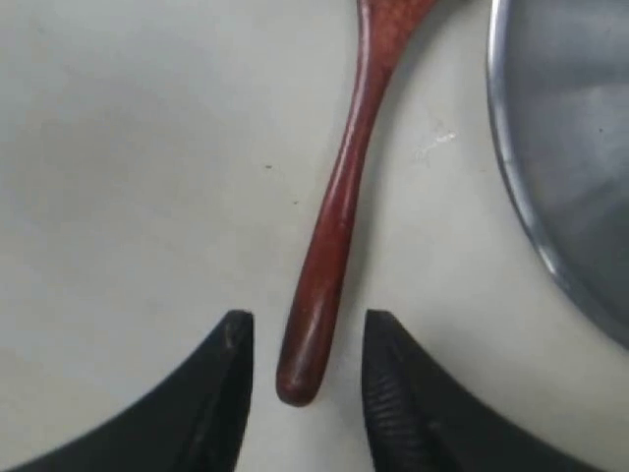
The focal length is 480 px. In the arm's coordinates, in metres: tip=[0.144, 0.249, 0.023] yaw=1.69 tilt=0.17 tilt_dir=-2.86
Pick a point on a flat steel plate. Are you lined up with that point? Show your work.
Flat steel plate: at (575, 129)
Spot straight below the gripper: (312, 308)
Gap right in the image ≈ 0.075 m
Gap up in the image ≈ 0.054 m
Image right, in the arm's axes = (cos(yaw), sin(yaw)) = (cos(1.69), sin(1.69)) = (-0.119, 0.993)
Image up, in the arm's axes = (-sin(yaw), cos(yaw)) = (-0.993, -0.119)
Move = gap right × image right + gap up × image up = 0.075 × (-0.119, 0.993) + 0.054 × (-0.993, -0.119) = (-0.063, 0.068) m
Target = tip + move = (0.144, 0.249) + (-0.063, 0.068) = (0.081, 0.317) m
Distance to move = √((-0.063)² + 0.068²) = 0.093 m
Lined up (within 0.02 m)? 0.093 ≥ 0.02, so no
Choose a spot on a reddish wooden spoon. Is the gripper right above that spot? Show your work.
Reddish wooden spoon: at (336, 221)
Spot straight below the gripper: (312, 308)
Gap right in the image ≈ 0.006 m
Gap up in the image ≈ 0.026 m
Image right, in the arm's axes = (cos(yaw), sin(yaw)) = (cos(1.69), sin(1.69)) = (-0.119, 0.993)
Image up, in the arm's axes = (-sin(yaw), cos(yaw)) = (-0.993, -0.119)
Move = gap right × image right + gap up × image up = 0.006 × (-0.119, 0.993) + 0.026 × (-0.993, -0.119) = (-0.027, 0.003) m
Target = tip + move = (0.144, 0.249) + (-0.027, 0.003) = (0.117, 0.252) m
Distance to move = √((-0.027)² + 0.003²) = 0.027 m
Lined up (within 0.02 m)? 0.027 ≥ 0.02, so no
